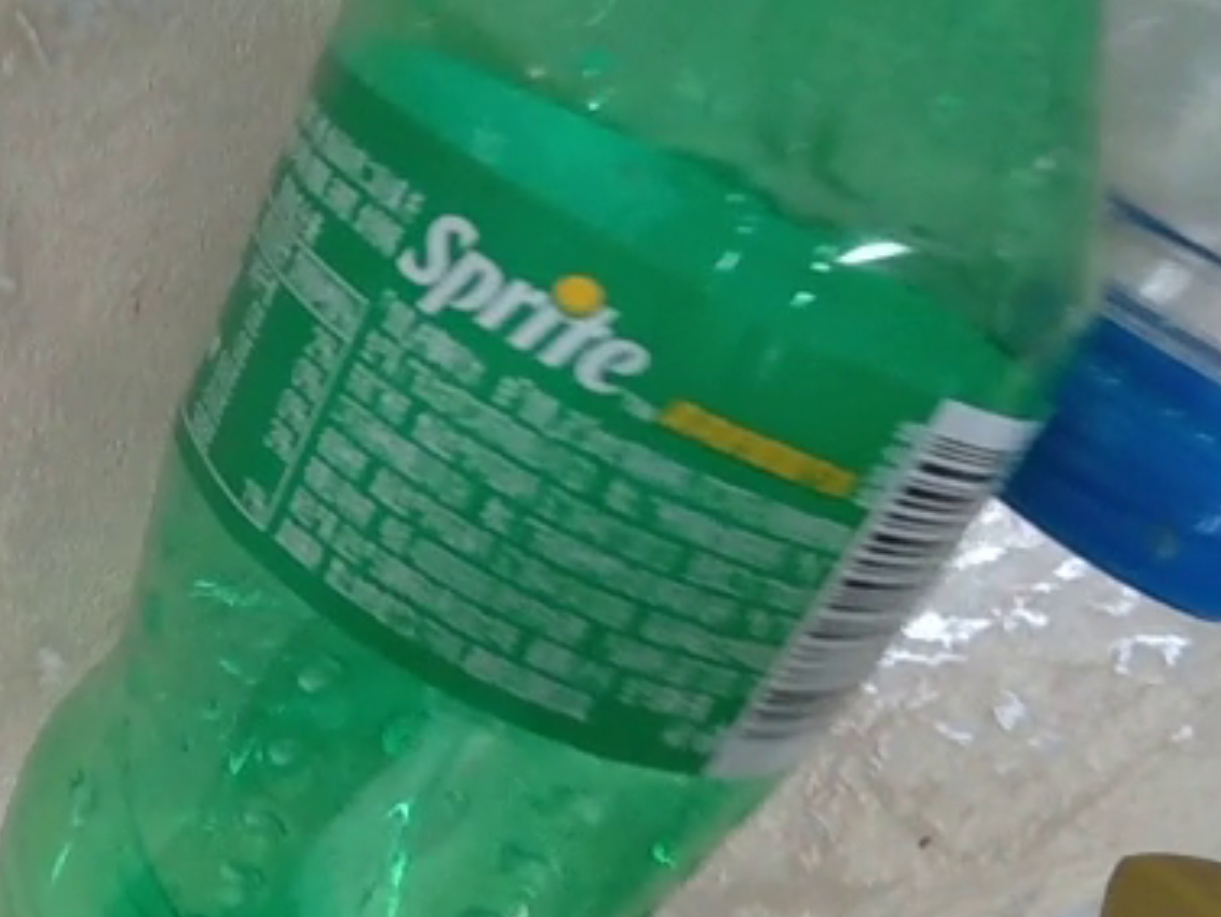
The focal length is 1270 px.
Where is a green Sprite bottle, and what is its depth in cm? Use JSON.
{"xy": [561, 565], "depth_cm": 7.9}
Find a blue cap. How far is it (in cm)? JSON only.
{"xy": [1180, 468], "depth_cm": 9.8}
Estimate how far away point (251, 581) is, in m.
0.088
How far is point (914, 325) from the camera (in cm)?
7.7
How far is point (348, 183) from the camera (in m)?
0.082
